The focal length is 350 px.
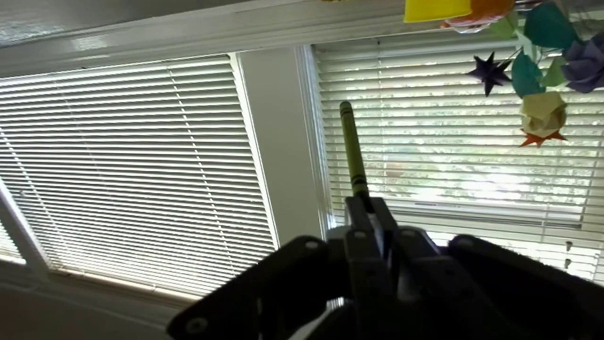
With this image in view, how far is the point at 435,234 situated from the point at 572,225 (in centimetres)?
26.0

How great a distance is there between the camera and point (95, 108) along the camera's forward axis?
0.942 metres

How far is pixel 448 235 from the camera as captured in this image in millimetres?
792

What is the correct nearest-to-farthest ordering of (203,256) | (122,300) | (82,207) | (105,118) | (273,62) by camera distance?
(273,62) < (105,118) < (203,256) < (82,207) < (122,300)

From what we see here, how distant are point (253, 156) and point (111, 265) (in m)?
0.805

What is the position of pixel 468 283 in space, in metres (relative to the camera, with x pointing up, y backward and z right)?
(-0.030, -0.093, 0.044)

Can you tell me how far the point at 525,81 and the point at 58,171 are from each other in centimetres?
127.0

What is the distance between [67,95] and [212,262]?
2.043ft

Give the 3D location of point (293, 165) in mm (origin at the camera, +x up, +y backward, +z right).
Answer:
(17, -801, -25)

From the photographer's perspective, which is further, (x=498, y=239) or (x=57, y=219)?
(x=57, y=219)

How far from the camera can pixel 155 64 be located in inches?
32.06

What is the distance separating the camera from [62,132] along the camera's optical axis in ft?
3.360

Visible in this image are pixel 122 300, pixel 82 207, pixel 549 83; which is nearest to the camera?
pixel 549 83

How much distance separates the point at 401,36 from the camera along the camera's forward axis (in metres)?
0.632

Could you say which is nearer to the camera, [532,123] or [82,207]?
[532,123]

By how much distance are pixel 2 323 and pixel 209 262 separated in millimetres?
1255

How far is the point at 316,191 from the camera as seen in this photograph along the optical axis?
813mm

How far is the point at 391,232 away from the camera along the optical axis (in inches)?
5.14

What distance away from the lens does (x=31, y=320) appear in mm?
1478

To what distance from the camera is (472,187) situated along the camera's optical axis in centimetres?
72.7

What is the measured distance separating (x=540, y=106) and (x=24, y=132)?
133.6 centimetres

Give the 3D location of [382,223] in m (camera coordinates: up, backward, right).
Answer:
(-0.020, -0.138, 0.031)

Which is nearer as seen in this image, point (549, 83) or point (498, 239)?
point (549, 83)
